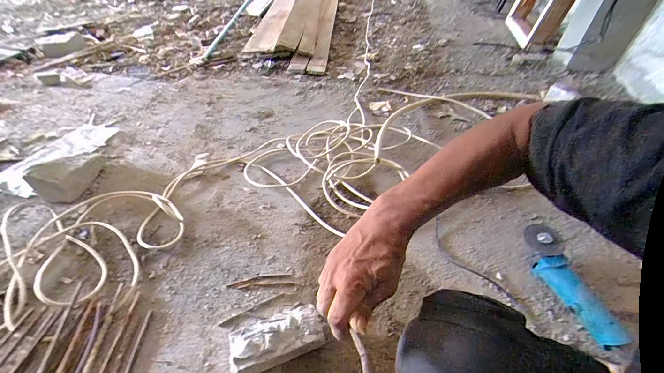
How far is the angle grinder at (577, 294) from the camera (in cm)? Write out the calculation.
Endpoints: (526, 226), (614, 347)
Actual span ≈ 34.9 cm
Span in the image = sqrt((614 - 526)^2 + (347 - 226)^2) = 150 px
Focal length ≈ 300 px
Distance = focal length * actual span / span in the image = 300 * 34.9 / 150 = 69.8 cm
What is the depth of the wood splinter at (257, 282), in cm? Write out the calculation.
Endpoints: (225, 286), (294, 282)
Actual span ≈ 16.9 cm
Span in the image = sqrt((294 - 225)^2 + (286 - 282)^2) = 69 px
Distance = focal length * actual span / span in the image = 300 * 16.9 / 69 = 73.5 cm
